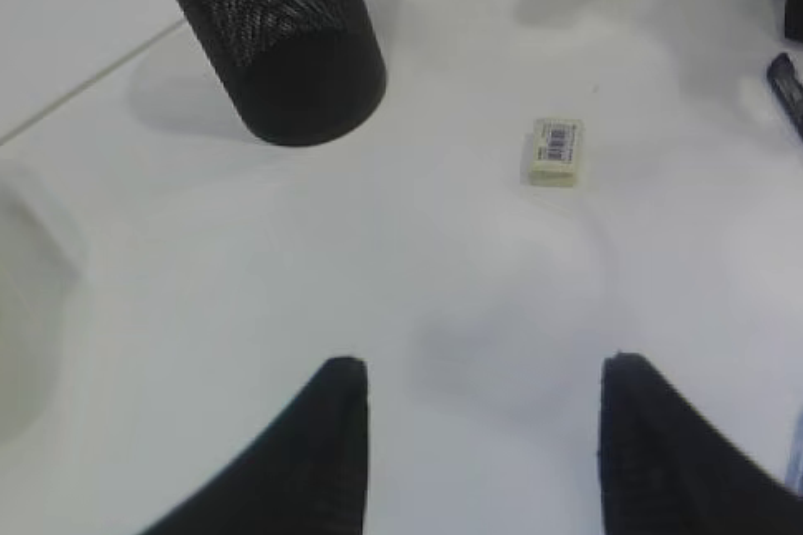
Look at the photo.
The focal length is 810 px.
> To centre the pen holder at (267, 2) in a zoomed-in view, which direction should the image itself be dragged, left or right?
right
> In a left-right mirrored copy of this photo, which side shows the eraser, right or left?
left
